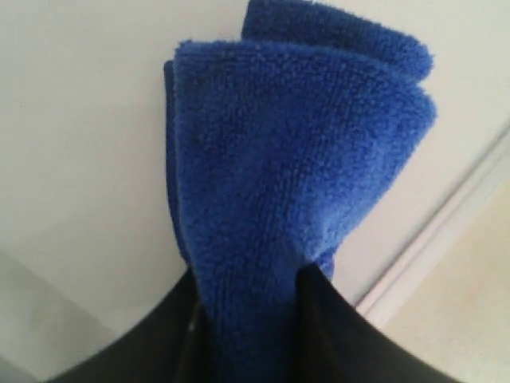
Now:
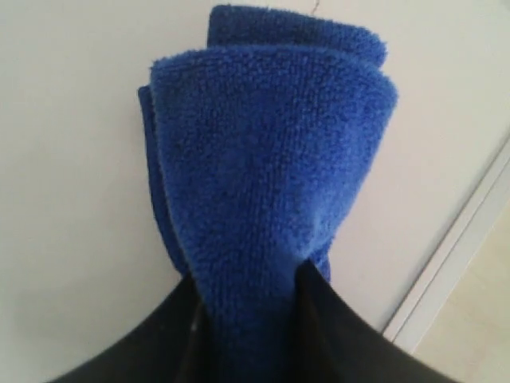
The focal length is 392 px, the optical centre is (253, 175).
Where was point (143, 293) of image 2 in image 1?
hidden
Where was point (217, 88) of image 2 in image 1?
moved
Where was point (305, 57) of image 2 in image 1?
moved
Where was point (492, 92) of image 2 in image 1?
out of view
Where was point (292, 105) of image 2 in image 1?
moved
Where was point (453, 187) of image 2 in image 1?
out of view
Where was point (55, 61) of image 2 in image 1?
out of view
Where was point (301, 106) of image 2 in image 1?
moved
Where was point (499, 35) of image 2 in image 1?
out of view
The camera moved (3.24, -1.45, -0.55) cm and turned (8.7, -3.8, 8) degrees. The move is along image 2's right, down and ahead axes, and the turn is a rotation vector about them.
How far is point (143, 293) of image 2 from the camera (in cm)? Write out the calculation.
Match in image 1: hidden, so can't triangulate
Depth by eye ≈ 12.9 cm
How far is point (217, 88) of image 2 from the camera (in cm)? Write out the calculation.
Match in image 1: it moved, so can't triangulate
Depth by eye ≈ 9.2 cm
